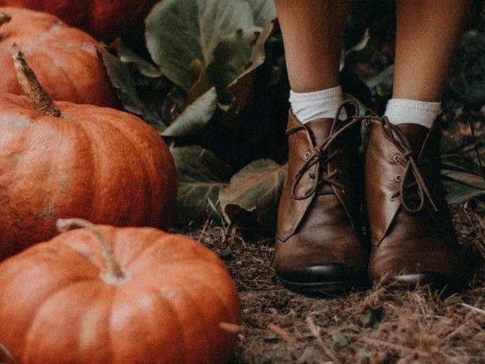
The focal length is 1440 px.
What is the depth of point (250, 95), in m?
1.52
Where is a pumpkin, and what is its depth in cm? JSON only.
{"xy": [38, 172], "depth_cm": 126.2}
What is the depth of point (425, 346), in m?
1.16
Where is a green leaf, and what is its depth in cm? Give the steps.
Location: (200, 34)
Endpoints: (149, 52), (252, 16)
Apparent span = sqrt((252 - 149)^2 + (52 - 16)^2) = 109 px
Actual span: about 12.1 cm
Distance = focal length * actual span / apparent span = 1440 * 12.1 / 109 = 159.9 cm
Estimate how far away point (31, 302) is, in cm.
109.6
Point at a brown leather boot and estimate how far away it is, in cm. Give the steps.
Location: (322, 208)
Endpoints: (316, 295), (345, 102)
Apparent span = sqrt((345 - 316)^2 + (295 - 102)^2) = 195 px
Actual span: about 18.1 cm
Distance = focal length * actual span / apparent span = 1440 * 18.1 / 195 = 133.7 cm
